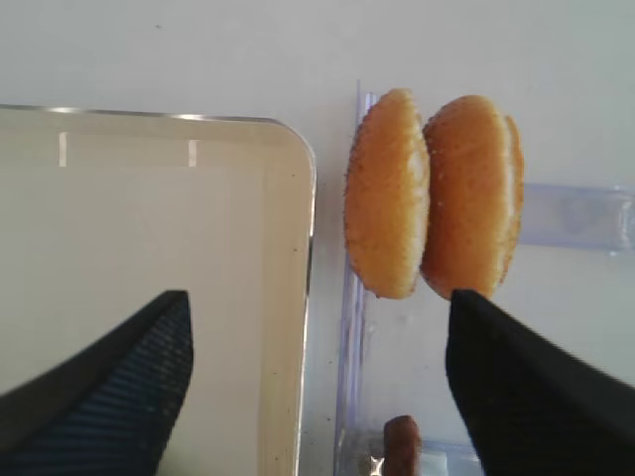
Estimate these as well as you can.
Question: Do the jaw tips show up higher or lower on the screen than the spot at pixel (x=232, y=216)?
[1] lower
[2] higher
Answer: [1]

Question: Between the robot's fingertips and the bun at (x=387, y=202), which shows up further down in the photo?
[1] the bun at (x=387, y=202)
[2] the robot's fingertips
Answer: [2]

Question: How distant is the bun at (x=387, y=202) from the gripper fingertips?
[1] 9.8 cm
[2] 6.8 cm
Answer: [2]

